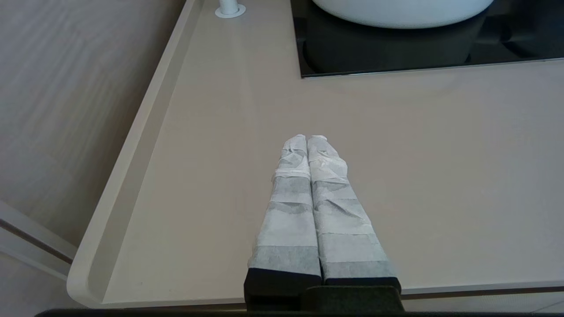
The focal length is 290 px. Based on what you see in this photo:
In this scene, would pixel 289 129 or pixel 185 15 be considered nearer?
pixel 289 129

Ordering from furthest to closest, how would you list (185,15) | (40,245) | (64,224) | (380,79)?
1. (185,15)
2. (380,79)
3. (64,224)
4. (40,245)

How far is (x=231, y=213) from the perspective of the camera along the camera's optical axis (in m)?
0.268

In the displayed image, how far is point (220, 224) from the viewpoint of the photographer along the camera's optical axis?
26.2cm

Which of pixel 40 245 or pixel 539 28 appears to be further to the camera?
pixel 539 28

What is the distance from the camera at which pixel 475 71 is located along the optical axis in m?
0.368

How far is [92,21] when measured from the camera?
0.319 metres

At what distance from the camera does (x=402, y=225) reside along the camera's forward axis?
0.817 ft

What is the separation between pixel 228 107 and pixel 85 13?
0.179 meters

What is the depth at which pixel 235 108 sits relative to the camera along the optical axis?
359 mm

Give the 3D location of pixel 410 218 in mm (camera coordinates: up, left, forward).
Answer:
(-51, -112, 252)

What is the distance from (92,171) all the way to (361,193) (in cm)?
28.1

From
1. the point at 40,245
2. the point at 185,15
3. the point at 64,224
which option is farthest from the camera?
the point at 185,15

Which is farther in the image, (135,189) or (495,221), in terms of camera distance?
(135,189)

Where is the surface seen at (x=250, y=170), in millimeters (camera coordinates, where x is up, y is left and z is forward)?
(-10, 33, 297)

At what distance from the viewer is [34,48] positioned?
0.248m

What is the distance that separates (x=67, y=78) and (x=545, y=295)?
1.466 feet

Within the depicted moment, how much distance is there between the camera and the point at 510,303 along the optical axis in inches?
8.43

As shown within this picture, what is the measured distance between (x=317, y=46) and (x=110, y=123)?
30.0 centimetres

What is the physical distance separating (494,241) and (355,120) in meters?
0.174

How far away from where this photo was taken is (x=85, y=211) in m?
0.296

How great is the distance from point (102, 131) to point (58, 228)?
11.3 cm

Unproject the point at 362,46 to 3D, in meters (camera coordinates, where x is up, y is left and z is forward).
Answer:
(0.168, -0.116, 0.420)
